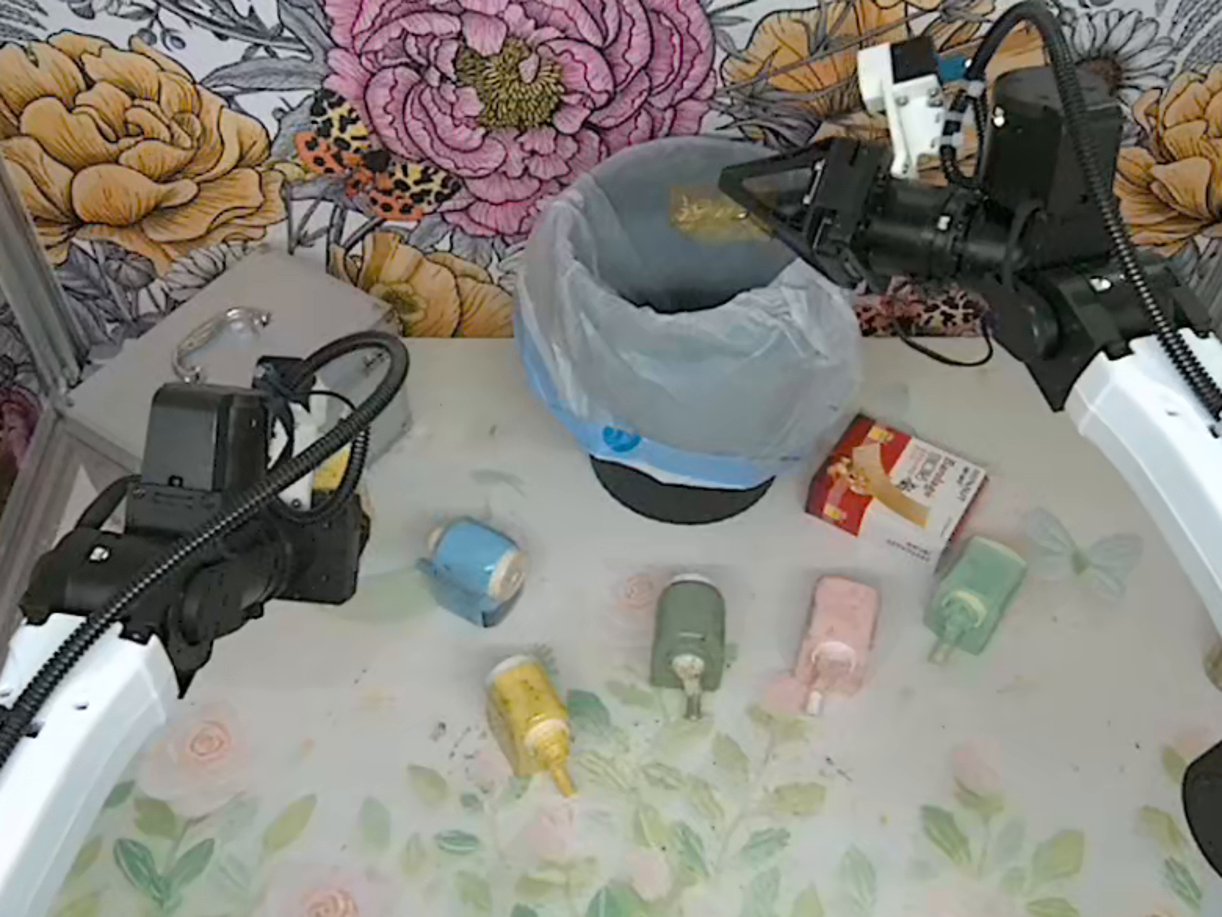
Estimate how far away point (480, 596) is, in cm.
98.2
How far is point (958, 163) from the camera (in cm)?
70.9
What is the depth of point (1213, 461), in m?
0.54
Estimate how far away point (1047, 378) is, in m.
0.62
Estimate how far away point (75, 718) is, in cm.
49.4
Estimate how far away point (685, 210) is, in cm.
76.3
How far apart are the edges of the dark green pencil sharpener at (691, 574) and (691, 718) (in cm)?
11.6
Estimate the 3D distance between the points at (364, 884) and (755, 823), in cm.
29.9
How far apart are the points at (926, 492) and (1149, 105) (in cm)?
40.0
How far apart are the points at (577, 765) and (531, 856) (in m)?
0.08
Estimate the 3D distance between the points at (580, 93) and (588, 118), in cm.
2.6
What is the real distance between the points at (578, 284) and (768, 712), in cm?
38.0
